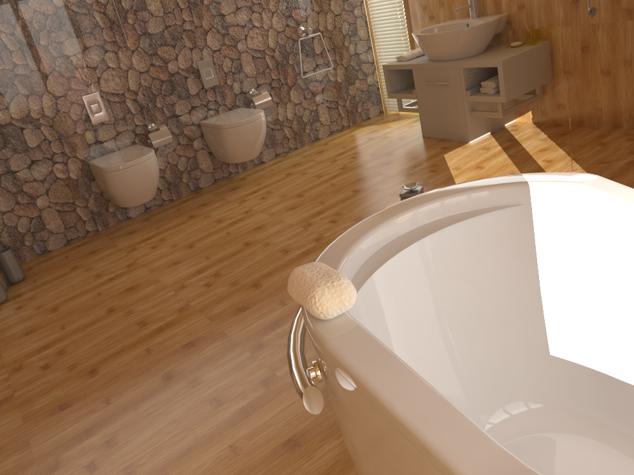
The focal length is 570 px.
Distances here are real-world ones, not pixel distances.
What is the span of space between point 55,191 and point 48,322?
4.12 ft

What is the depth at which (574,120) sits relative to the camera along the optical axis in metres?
3.00

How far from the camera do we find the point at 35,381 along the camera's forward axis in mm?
2458

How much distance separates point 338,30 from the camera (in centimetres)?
488

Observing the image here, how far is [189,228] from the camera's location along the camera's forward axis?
3.75 metres

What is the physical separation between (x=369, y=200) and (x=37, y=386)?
6.69 feet

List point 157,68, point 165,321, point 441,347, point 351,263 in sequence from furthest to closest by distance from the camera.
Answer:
point 157,68, point 165,321, point 441,347, point 351,263

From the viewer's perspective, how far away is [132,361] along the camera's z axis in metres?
2.43

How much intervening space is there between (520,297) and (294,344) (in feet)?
2.27

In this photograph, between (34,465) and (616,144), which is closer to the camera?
(34,465)

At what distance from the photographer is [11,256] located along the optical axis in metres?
3.52

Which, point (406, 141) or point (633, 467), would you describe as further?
point (406, 141)

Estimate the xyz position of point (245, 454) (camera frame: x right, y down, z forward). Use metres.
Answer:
(-0.22, 0.69, 1.78)

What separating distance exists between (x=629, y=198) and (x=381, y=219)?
1.91ft

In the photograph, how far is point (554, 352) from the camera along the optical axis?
5.11 ft

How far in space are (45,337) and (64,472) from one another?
3.55 feet

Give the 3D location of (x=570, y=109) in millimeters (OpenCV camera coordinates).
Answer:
(1338, -674, 2983)

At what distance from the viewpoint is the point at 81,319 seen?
9.53 feet

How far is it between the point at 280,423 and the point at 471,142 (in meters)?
2.79

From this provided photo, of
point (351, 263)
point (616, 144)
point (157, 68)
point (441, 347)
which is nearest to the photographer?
point (351, 263)

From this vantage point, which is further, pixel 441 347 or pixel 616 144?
pixel 616 144

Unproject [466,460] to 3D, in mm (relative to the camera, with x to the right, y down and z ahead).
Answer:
(218, 326, 828)

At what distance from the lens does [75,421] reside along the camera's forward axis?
213 centimetres
